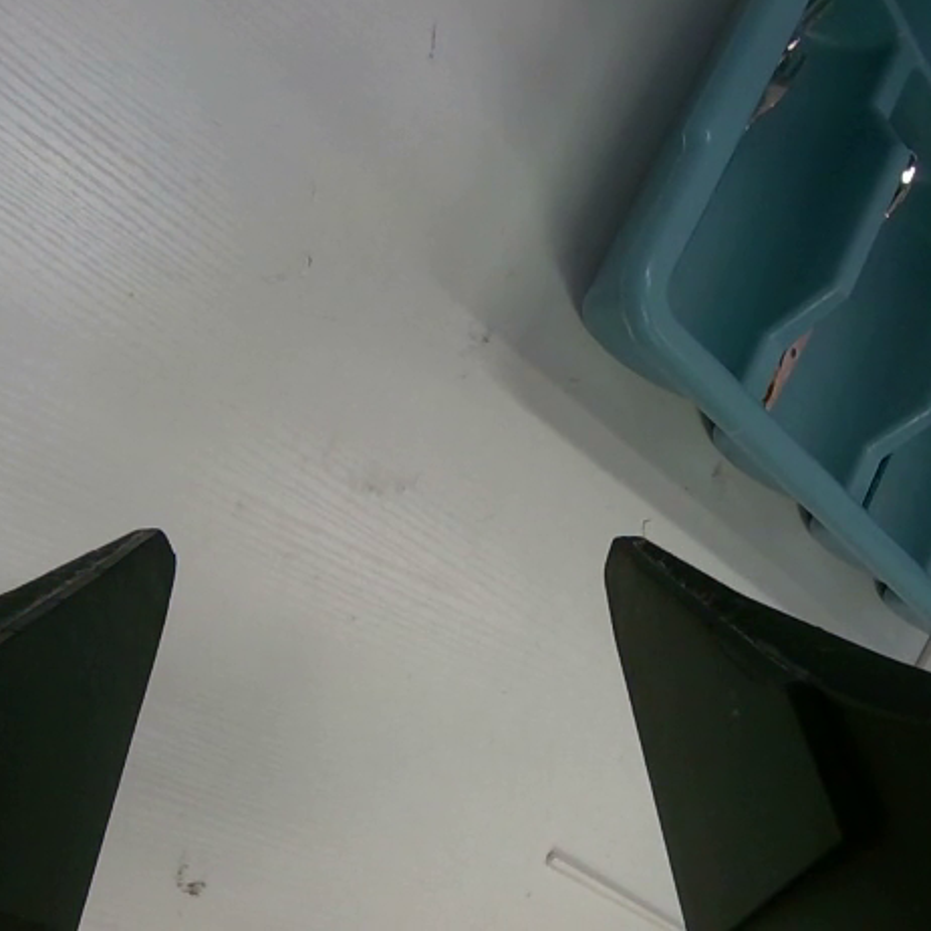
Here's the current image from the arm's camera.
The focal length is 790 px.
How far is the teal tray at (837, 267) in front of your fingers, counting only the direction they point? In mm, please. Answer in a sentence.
Ignoring sideways offset, the teal tray is ahead of the fingertips along the gripper's axis by 245 mm.
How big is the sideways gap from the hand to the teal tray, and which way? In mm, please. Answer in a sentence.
The lateral offset of the teal tray from the gripper fingertips is 215 mm to the right.
